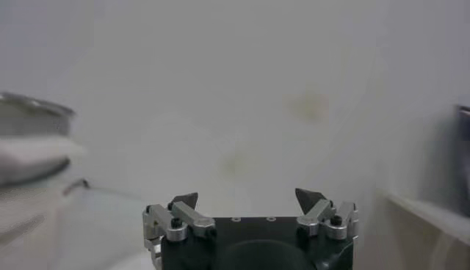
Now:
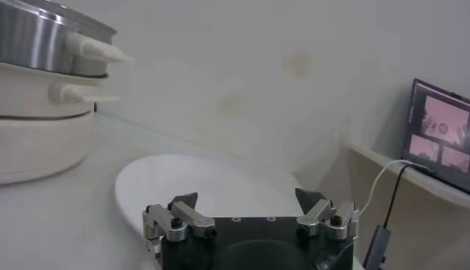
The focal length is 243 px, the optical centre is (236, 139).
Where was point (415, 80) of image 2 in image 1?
[456, 107]
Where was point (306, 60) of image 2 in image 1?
[317, 103]
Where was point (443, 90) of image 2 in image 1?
out of view
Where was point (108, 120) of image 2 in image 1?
[98, 199]
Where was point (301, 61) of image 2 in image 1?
[311, 106]
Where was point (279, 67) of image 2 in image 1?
[286, 115]
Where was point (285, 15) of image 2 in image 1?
[284, 59]
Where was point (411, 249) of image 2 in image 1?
out of view
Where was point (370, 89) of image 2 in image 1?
[400, 126]
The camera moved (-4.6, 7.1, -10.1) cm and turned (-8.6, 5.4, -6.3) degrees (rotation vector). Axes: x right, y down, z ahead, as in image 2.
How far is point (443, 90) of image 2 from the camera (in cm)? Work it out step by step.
Match in image 1: out of view, so can't triangulate
Depth: about 74.2 cm
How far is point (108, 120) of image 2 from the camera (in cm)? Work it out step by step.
Match in image 1: (98, 199)
Lens distortion: small
Corrected for the turn = (98, 199) rotated by (8.6, -5.4, 6.3) degrees = (65, 147)
Disparity in x = 65 - 108 = -43 px
Pixels from centre = 65 - 236 = -171 px
Depth = (focal length * move right - pixels from centre * move ahead) / disparity = (243 * (-4.6) - (-171) * (-10.1)) / (-43) = (-1117.8 - 1727.1) / (-43) = -2844.9 / (-43) = 66.2 cm
